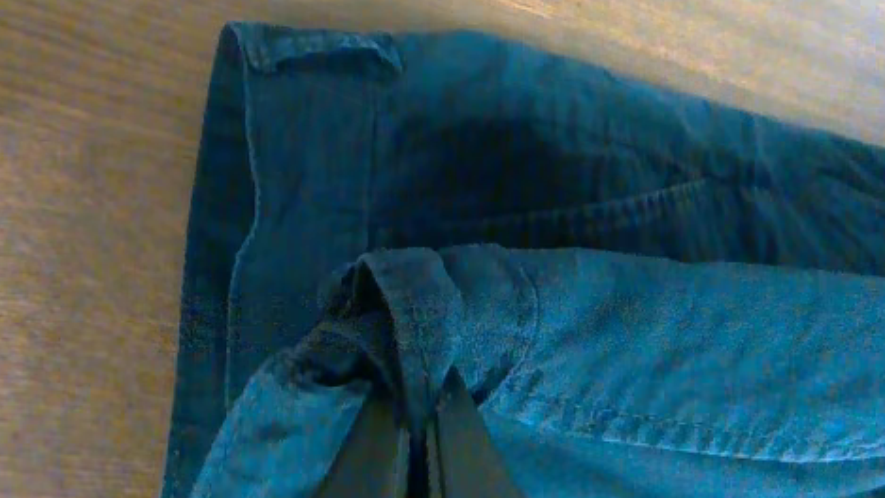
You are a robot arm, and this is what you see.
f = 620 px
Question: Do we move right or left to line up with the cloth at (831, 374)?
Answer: right

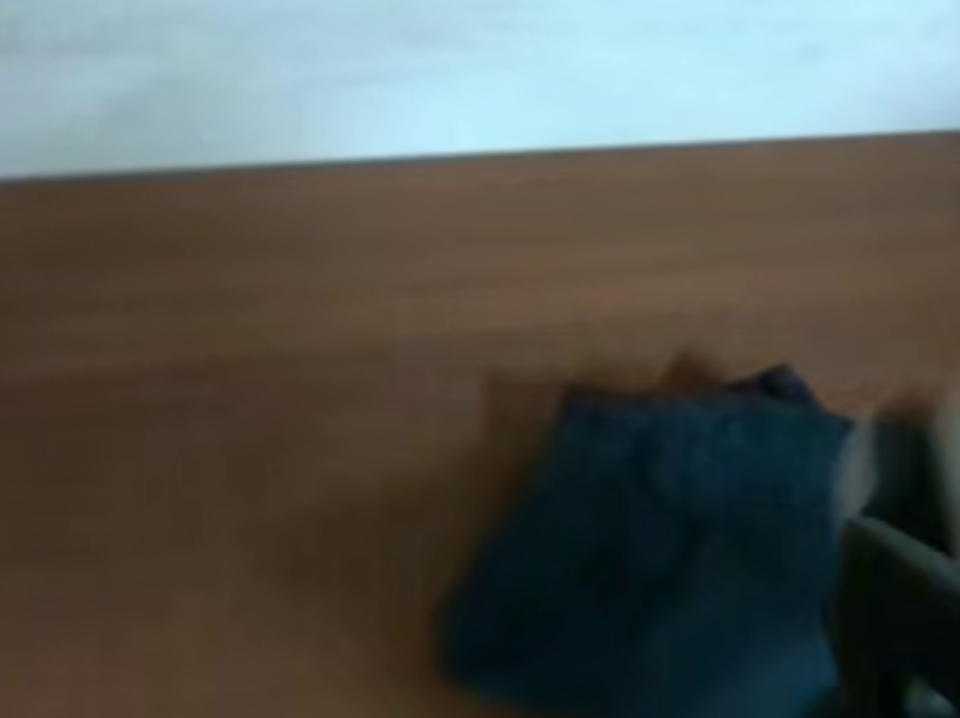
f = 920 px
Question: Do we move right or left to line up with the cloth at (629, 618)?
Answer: right

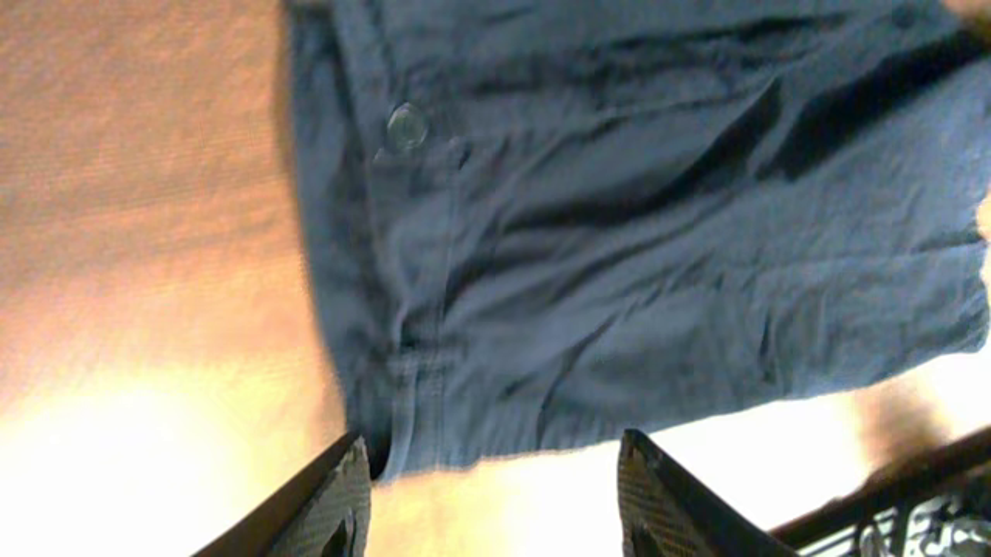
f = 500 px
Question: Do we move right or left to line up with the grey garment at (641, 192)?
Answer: right

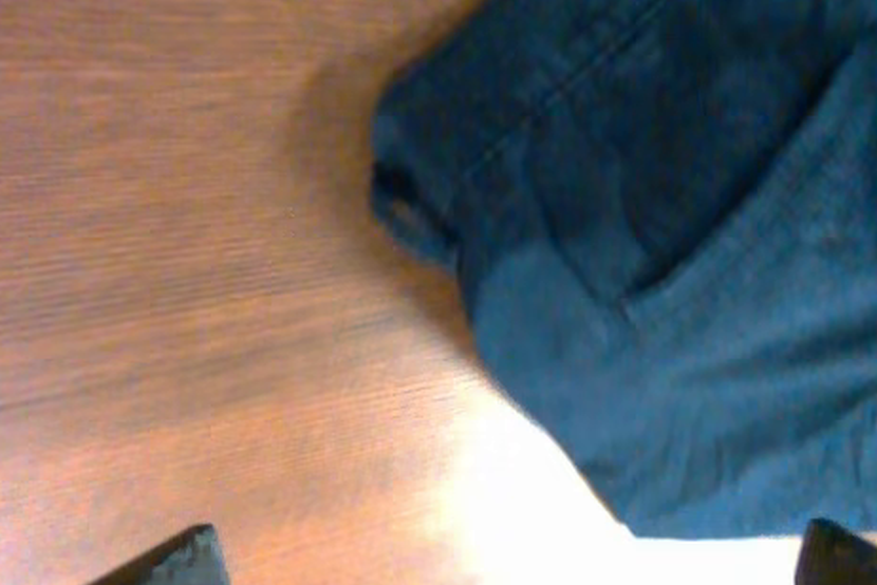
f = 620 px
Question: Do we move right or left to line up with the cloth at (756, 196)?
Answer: right

